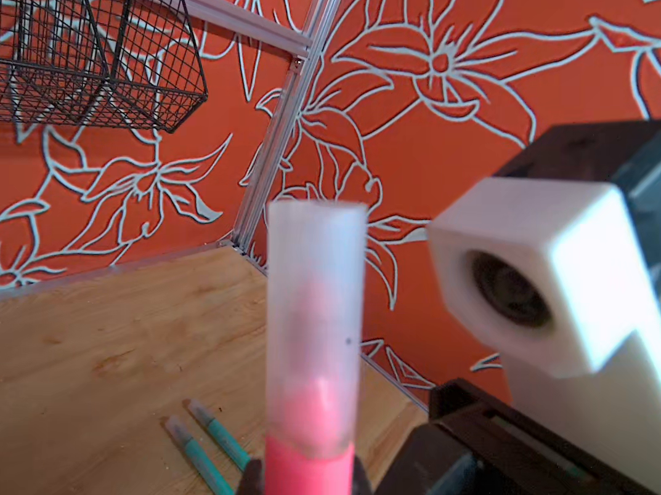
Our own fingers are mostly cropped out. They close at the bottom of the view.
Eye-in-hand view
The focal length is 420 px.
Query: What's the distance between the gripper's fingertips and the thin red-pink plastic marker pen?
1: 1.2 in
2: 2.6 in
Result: 2
